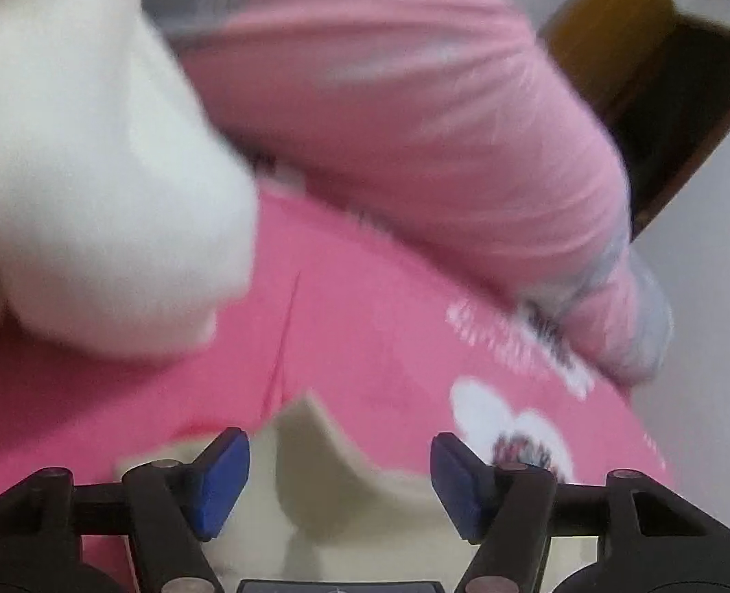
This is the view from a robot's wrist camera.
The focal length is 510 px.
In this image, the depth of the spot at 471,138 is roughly 48 cm.
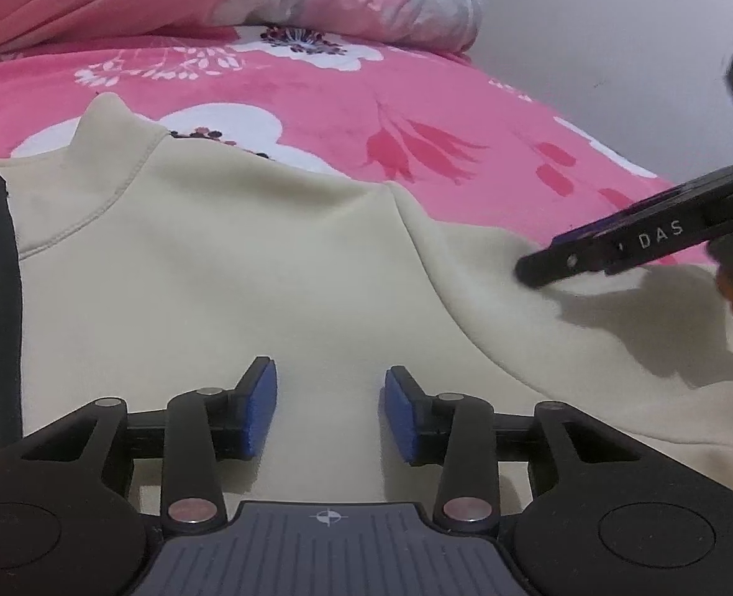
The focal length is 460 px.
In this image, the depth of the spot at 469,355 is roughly 17 cm.
